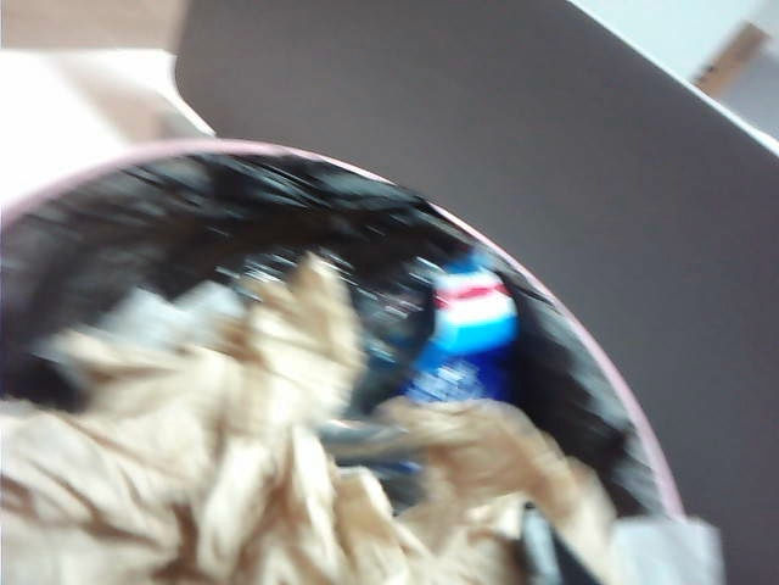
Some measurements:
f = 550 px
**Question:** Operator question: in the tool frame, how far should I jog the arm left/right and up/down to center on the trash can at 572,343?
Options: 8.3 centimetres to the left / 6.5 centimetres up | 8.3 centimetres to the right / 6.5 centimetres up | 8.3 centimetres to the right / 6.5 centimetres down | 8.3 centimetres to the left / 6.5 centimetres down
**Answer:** 8.3 centimetres to the right / 6.5 centimetres down

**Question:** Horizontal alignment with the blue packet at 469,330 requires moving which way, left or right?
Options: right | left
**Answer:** right

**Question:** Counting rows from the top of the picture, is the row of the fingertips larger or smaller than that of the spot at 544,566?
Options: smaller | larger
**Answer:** smaller

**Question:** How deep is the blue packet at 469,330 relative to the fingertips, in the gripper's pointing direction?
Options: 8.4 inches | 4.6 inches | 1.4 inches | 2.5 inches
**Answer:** 4.6 inches

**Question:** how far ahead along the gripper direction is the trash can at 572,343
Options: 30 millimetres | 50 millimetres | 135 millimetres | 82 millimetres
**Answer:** 135 millimetres

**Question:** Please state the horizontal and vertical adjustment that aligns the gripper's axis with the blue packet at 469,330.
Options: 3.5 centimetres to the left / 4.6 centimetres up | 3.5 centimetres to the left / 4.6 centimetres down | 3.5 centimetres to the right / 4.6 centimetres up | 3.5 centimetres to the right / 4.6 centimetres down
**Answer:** 3.5 centimetres to the right / 4.6 centimetres down

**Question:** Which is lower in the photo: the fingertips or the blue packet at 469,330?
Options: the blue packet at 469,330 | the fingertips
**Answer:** the fingertips

